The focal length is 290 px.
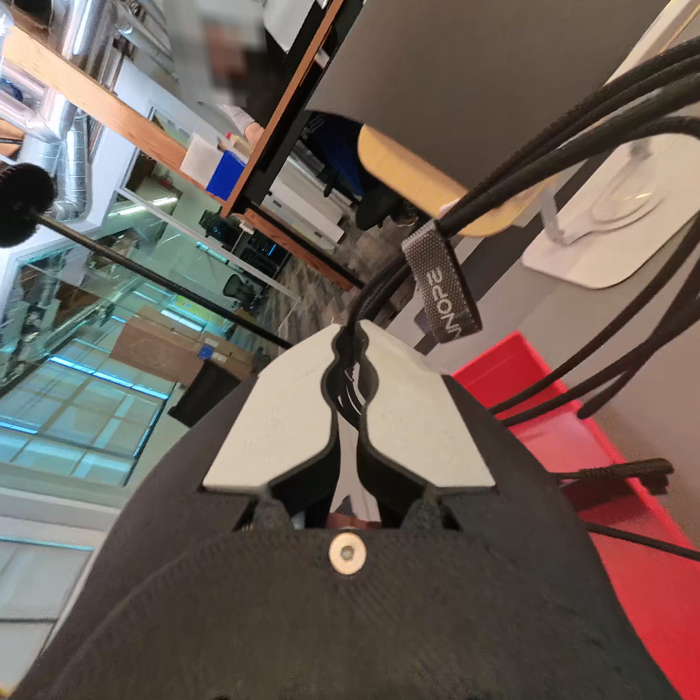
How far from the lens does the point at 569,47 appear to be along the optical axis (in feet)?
0.960

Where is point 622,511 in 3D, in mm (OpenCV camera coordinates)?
(245, 145, 264)

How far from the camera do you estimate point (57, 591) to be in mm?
3313

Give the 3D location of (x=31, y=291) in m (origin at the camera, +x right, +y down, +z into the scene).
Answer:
(-3.882, -0.712, 3.575)

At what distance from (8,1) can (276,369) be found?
3.769m

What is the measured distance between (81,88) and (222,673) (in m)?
3.053

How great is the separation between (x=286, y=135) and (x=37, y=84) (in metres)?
2.262

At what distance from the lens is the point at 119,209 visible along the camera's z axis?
382.1 centimetres

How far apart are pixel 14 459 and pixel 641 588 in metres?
6.028

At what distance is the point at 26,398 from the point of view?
449.3 centimetres

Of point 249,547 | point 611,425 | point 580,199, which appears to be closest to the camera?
point 249,547

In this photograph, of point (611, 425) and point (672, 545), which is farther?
point (611, 425)

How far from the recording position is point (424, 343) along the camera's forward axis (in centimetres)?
59.6

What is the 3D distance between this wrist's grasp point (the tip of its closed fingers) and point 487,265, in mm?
507

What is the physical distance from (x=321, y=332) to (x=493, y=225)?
308 mm

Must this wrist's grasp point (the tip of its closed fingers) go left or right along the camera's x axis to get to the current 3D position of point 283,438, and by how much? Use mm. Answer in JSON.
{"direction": "left", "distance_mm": 17}

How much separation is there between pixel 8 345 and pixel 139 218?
2255 millimetres

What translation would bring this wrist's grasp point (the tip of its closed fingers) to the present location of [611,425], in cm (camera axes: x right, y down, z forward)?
(26.8, 8.8, 15.8)

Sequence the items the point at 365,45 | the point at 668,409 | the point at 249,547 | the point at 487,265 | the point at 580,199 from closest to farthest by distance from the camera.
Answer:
1. the point at 249,547
2. the point at 668,409
3. the point at 365,45
4. the point at 580,199
5. the point at 487,265

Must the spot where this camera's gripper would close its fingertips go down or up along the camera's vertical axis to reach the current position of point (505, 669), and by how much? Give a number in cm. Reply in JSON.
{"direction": "down", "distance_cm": 5.2}

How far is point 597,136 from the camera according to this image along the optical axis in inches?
2.65

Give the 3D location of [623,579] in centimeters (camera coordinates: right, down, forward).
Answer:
(23.0, 19.2, 24.6)

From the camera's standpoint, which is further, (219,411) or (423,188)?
(423,188)

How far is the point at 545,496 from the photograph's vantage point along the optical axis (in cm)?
6.1

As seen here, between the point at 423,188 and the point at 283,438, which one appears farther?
the point at 423,188

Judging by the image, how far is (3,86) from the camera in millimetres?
2216

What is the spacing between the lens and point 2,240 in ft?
4.267
